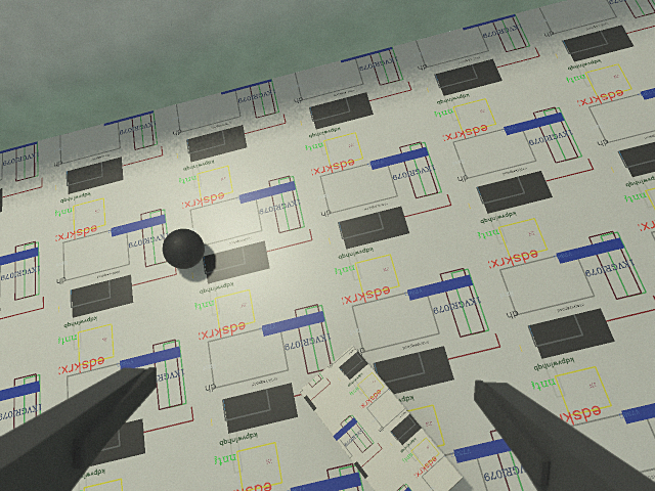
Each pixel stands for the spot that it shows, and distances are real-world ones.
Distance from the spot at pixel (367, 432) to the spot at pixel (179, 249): 26.2 cm
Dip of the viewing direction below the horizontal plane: 70 degrees
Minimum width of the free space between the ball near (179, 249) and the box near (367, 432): 17.6 cm
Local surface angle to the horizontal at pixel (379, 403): 0 degrees
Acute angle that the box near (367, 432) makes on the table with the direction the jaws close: 49 degrees
